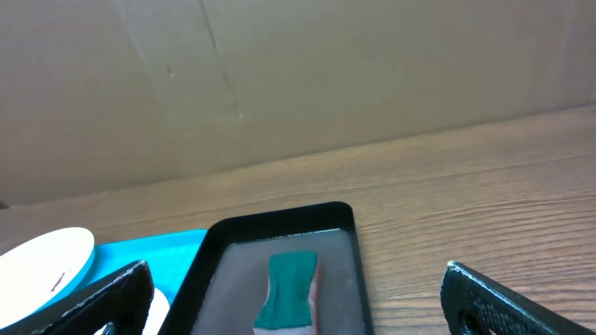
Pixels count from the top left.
In gripper-forward terms, how far away is the black tray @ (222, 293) from the tips in centimeters? Return JSON. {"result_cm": 17.7}
Compute the lateral displacement of the black tray from the center of the fingertips. I need it in centimeters. Return JSON. Use signs: + is left. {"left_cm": 8.4}
How much does the wrist need to advance for the fingertips to be even with the sponge in centimeters? Return JSON. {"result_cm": 10.6}
